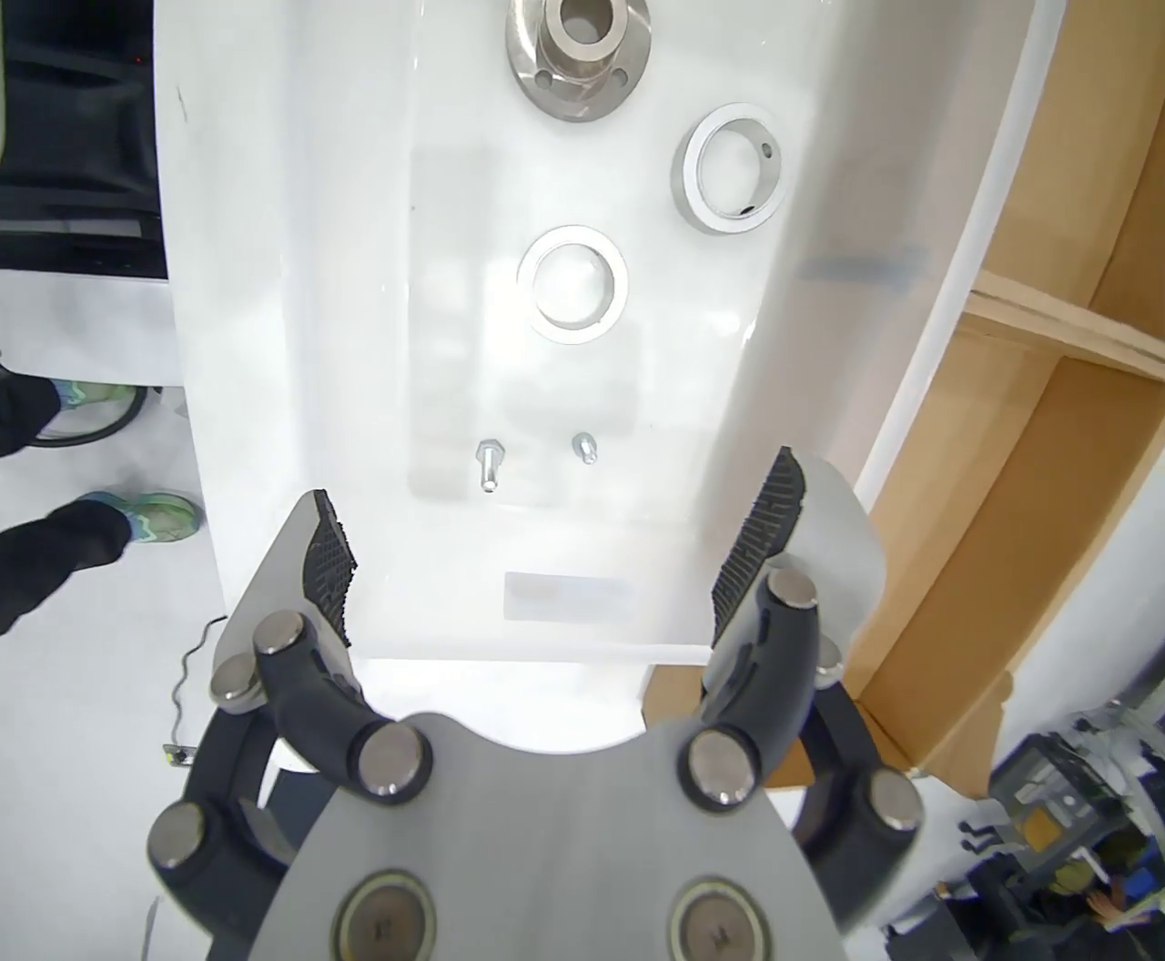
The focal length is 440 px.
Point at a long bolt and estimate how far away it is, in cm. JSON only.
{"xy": [488, 463], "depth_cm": 22.6}
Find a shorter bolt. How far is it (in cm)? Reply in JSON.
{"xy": [584, 449], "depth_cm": 22.5}
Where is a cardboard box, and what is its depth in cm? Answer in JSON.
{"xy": [1028, 440], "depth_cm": 26.3}
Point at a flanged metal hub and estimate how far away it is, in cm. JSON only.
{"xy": [580, 55], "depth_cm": 15.1}
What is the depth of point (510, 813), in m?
0.05
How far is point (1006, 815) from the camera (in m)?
1.99
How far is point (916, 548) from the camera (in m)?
0.30
